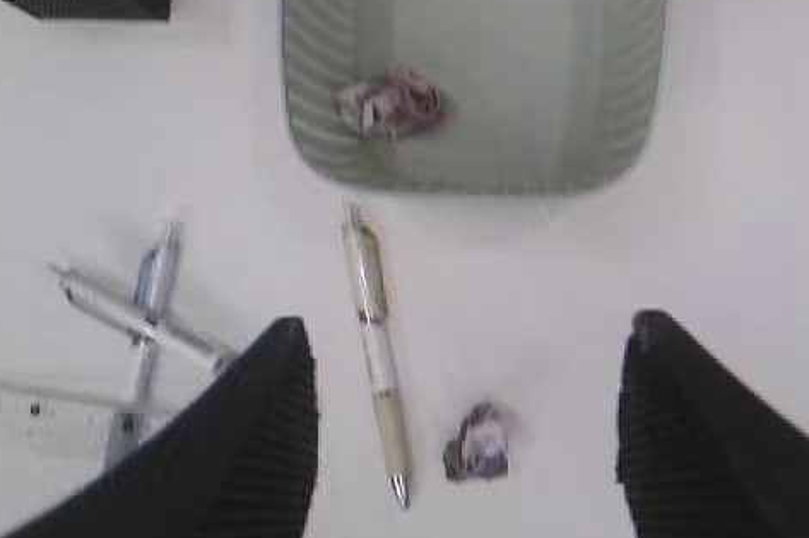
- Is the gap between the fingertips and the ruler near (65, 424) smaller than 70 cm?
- yes
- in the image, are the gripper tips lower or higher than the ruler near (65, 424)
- higher
